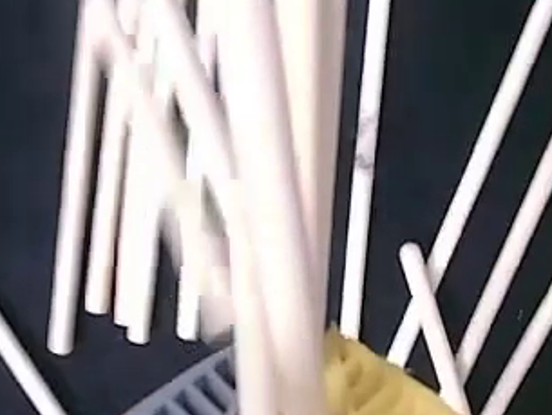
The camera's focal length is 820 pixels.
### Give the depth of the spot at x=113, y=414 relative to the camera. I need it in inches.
9.9 in

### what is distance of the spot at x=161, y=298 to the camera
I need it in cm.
24.2 cm

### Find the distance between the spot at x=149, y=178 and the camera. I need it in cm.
23.2 cm

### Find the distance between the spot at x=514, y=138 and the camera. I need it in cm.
21.9 cm

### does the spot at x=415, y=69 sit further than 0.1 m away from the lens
Yes

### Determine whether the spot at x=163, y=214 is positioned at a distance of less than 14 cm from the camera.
No

